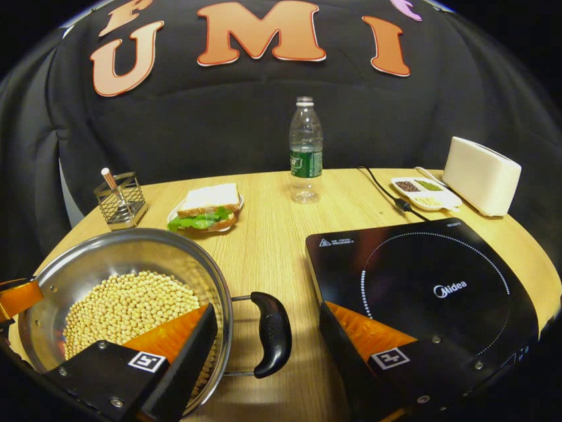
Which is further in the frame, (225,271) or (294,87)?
(294,87)

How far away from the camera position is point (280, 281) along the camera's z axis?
257mm

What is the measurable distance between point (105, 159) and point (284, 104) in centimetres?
64.0

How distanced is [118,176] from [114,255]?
0.258 meters

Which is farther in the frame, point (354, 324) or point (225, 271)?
point (225, 271)

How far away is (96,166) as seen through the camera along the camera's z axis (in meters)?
0.539

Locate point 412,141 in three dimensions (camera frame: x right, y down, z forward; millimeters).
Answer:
(482, -287, 627)

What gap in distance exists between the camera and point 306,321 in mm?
201

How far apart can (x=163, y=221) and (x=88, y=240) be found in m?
0.196

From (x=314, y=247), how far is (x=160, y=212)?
36.5 centimetres

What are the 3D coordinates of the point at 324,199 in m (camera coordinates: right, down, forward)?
(0.093, -0.028, 0.444)

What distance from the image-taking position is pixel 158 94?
47.2 cm

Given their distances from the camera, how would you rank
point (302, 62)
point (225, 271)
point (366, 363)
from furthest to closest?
point (302, 62), point (225, 271), point (366, 363)

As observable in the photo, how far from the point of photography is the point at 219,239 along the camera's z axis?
0.342 m

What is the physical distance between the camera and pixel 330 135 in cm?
60.8

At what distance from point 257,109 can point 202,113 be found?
163 millimetres

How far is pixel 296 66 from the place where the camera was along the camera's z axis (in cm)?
47.6

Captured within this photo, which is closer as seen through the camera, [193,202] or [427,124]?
[193,202]

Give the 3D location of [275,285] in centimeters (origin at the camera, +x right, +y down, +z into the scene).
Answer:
(-0.6, 10.5, 25.2)

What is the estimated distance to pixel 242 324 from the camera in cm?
19.8

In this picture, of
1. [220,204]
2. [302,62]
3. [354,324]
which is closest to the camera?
[354,324]

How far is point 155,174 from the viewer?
24.18 inches

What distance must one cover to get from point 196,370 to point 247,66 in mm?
685
